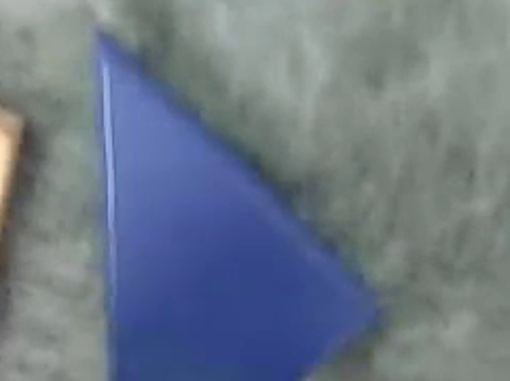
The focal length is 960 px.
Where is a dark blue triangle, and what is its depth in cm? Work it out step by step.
Position in the image: (202, 286)
Opposite edges: (106, 293), (371, 290)
Apparent span = √((371 - 106)² + (293 - 290)²) = 265 px
Real span ≈ 3.4 cm
Depth = focal length · real span / apparent span = 960 · 3.4 / 265 = 12.3 cm
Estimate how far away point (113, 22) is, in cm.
12.0
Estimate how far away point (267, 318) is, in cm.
12.6
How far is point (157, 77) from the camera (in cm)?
12.3
